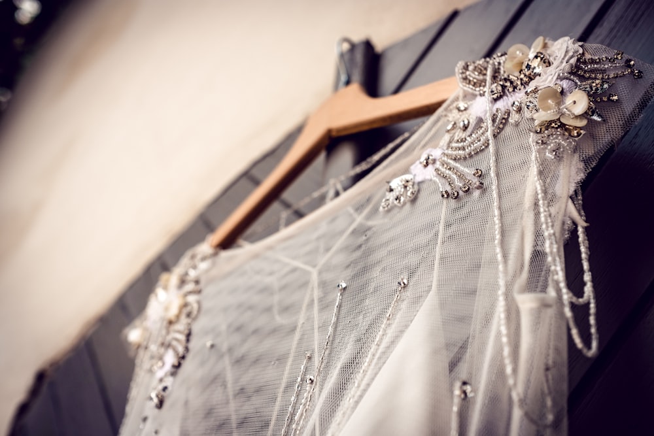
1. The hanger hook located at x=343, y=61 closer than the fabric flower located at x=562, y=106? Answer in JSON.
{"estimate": false}
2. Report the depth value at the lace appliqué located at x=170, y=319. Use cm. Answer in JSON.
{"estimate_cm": 54}
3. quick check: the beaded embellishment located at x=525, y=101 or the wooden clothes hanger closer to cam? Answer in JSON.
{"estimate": "beaded embellishment"}
